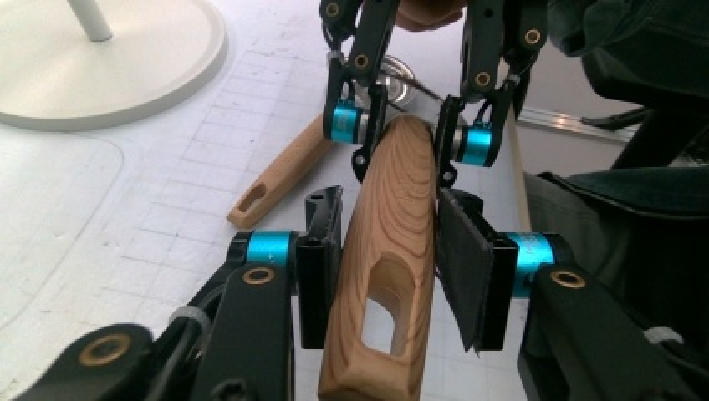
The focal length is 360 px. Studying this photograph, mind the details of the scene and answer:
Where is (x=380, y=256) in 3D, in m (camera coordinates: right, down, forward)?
(0.006, 0.013, 0.083)

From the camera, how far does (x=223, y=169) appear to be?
0.253 meters

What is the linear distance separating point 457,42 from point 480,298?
359mm

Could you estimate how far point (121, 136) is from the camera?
263mm

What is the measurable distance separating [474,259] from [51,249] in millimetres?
241

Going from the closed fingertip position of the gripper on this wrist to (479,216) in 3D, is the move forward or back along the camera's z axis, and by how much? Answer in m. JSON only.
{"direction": "back", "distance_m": 0.026}

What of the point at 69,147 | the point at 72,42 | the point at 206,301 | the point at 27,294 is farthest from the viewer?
the point at 72,42

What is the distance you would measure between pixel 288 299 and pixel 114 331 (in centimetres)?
2.8

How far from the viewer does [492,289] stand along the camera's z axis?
73 millimetres

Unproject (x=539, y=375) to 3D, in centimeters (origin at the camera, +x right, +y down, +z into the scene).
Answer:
(3.6, 3.5, 7.0)

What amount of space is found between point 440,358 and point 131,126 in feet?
0.872

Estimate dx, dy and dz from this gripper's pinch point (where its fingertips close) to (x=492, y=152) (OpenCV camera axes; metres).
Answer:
(0.043, -0.024, 0.026)

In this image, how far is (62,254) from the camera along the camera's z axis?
208mm

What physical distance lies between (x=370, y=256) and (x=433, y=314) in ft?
0.460

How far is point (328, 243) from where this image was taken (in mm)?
77

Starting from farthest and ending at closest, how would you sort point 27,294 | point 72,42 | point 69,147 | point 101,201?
point 72,42 → point 69,147 → point 101,201 → point 27,294

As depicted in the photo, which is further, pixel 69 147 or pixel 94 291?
pixel 69 147

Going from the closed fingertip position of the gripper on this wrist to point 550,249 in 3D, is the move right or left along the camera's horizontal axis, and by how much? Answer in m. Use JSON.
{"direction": "right", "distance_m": 0.032}

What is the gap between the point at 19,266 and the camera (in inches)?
7.96

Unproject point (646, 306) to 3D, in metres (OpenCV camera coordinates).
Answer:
(0.227, 0.084, 0.278)

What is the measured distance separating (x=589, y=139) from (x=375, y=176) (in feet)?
4.589

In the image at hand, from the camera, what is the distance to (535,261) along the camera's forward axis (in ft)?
0.250

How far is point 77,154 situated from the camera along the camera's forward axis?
0.819 feet

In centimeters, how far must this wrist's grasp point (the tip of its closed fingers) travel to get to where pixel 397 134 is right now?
4.9

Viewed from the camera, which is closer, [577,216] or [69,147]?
[69,147]

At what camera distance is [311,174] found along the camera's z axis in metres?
0.256

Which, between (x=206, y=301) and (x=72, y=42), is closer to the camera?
(x=206, y=301)
